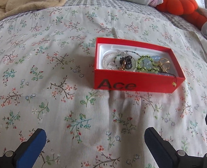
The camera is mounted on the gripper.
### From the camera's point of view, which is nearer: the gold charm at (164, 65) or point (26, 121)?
Point (26, 121).

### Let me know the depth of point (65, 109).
Approx. 193 millimeters.

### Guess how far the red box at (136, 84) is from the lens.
Approx. 208 millimeters.

